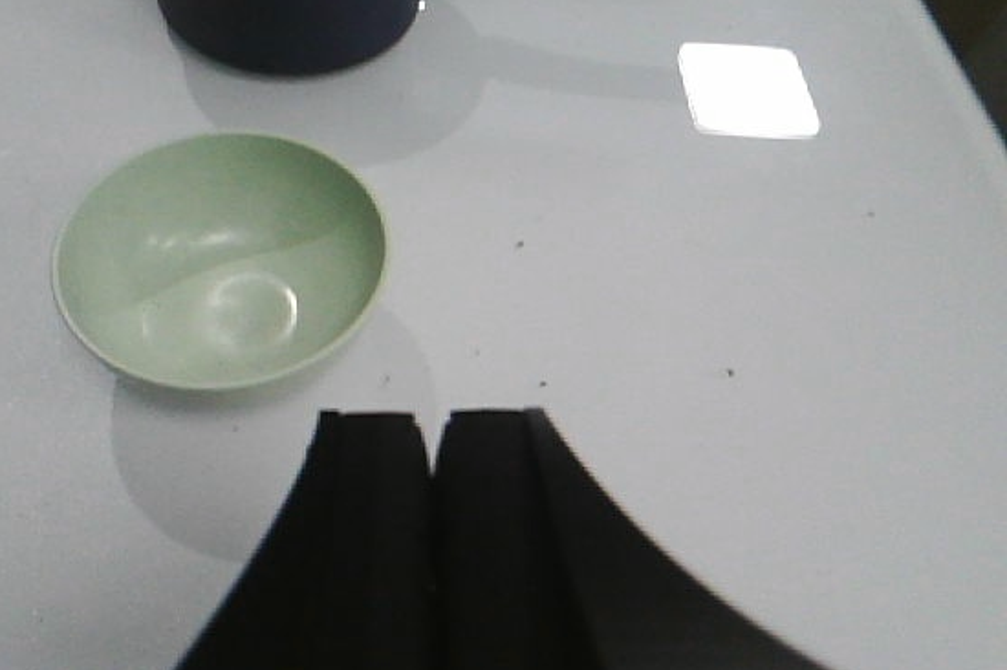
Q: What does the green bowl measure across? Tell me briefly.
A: Probably around 13.5cm.
